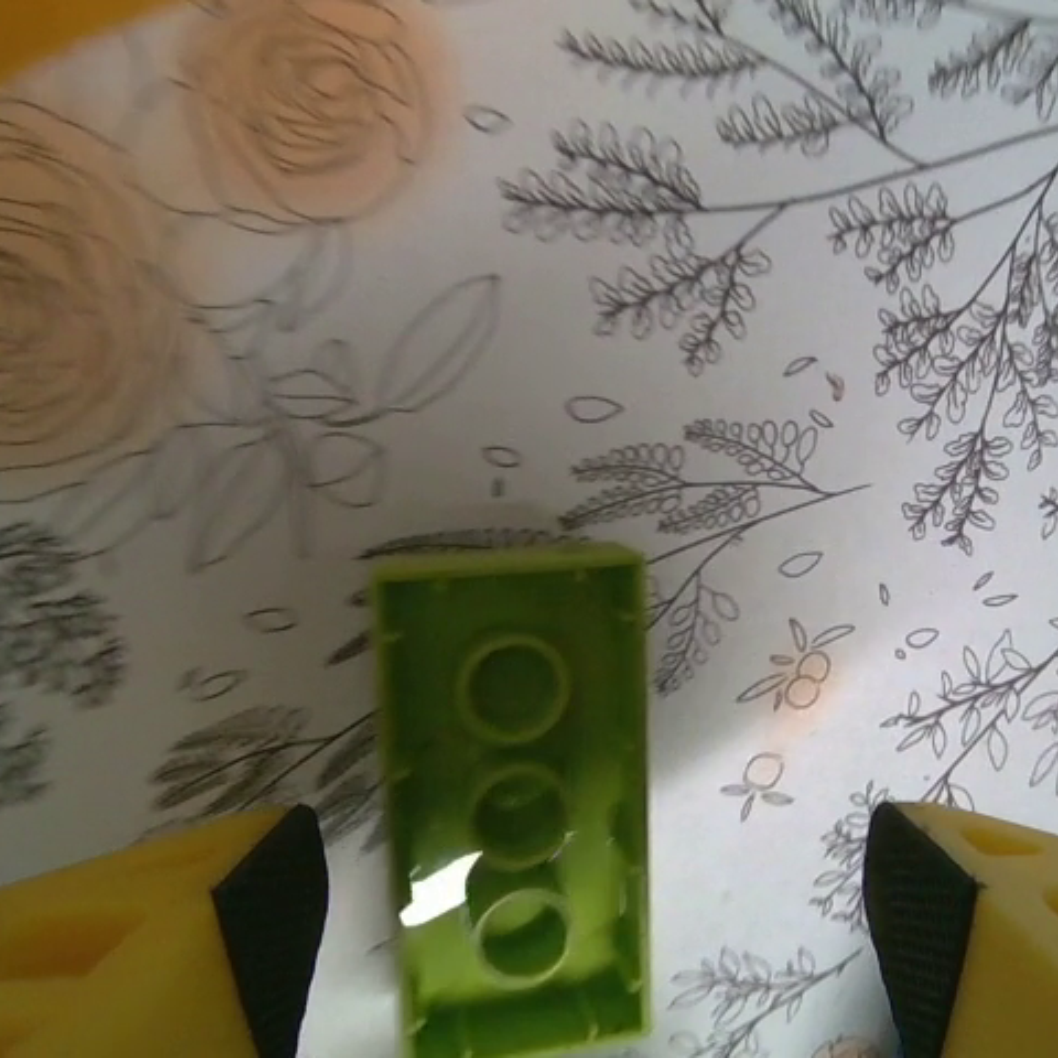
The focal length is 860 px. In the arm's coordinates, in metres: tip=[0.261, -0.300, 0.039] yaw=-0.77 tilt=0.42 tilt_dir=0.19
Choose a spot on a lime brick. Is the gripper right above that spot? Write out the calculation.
Lime brick: pixel (514, 805)
Where the gripper would land: (568, 798)
Gap right in the picture ≈ -0.006 m
Gap up in the picture ≈ -0.001 m
Picture right, in the arm's axes = (cos(yaw), sin(yaw)) = (cos(-0.77), sin(-0.77)) = (0.718, -0.696)
Picture up, in the arm's axes = (-sin(yaw), cos(yaw)) = (0.696, 0.718)
Move = gap right * picture right + gap up * picture up = -0.006 * (0.718, -0.696) + (-0.001) * (0.696, 0.718) = (-0.005, 0.003) m
Goal = tip + move = (0.261, -0.300) + (-0.005, 0.003) = (0.256, -0.297) m
Distance to move = sqrt((-0.005)^2 + 0.003^2) = 0.006 m
Lined up (within 0.02 m)? 0.006 < 0.02, so yes
